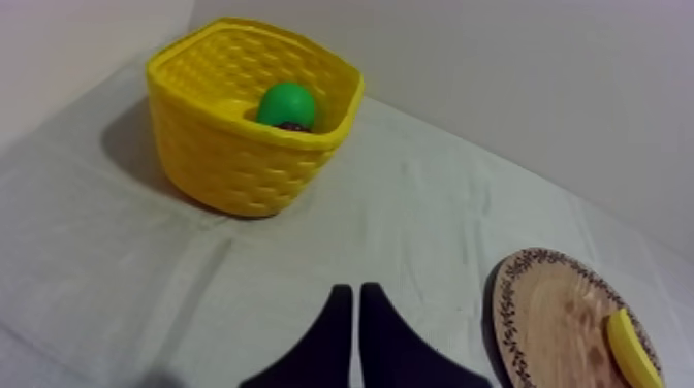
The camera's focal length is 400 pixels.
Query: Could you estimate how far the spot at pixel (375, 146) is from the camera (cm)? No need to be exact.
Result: approximately 53 cm
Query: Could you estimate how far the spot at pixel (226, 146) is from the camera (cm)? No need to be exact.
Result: approximately 29 cm
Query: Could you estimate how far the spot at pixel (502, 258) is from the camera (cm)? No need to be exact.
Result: approximately 44 cm
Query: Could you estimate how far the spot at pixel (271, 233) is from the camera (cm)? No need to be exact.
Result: approximately 36 cm
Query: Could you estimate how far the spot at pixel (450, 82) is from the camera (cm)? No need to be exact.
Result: approximately 61 cm
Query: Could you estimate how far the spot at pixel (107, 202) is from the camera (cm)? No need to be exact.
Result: approximately 31 cm
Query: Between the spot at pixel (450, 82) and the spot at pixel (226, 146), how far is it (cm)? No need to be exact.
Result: approximately 43 cm
